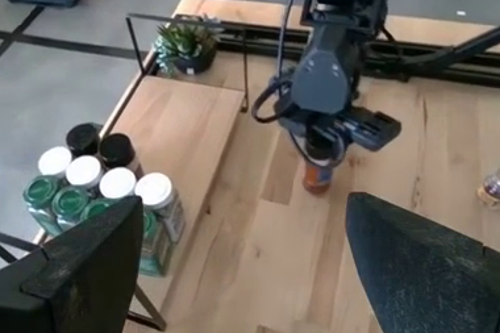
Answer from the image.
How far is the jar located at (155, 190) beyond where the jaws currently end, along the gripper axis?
361 millimetres.
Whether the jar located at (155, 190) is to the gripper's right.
No.
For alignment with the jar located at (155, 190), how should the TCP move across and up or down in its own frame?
Left by 66 millimetres; down by 176 millimetres.
